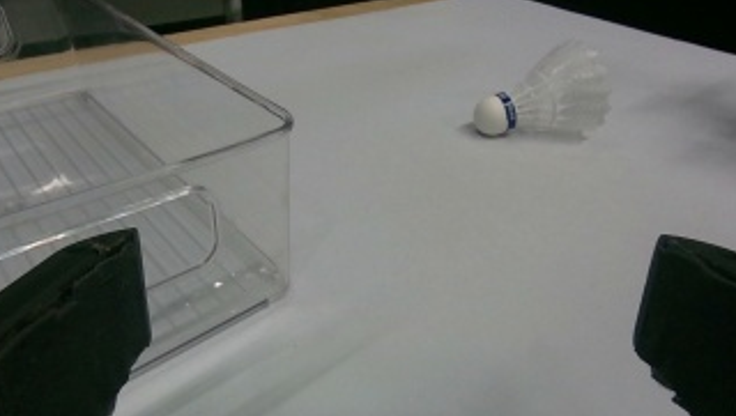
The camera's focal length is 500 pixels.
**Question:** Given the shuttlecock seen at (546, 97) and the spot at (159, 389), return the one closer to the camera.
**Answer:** Pretty sure it's the spot at (159, 389).

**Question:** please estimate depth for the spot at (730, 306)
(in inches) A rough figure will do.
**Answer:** Roughly 3 in.

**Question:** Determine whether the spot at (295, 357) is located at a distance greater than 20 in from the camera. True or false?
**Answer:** false

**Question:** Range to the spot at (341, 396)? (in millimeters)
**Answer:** 174 mm or so.

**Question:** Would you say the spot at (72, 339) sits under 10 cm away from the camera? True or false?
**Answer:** true

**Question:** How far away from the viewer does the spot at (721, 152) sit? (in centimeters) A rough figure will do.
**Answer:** Roughly 35 cm.

